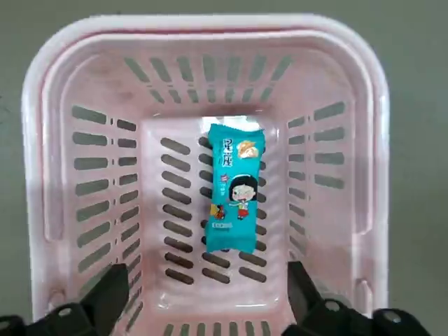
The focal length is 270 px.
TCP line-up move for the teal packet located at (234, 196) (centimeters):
1.7 right, 1.5 up
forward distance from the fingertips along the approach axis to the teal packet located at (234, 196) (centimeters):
11.1
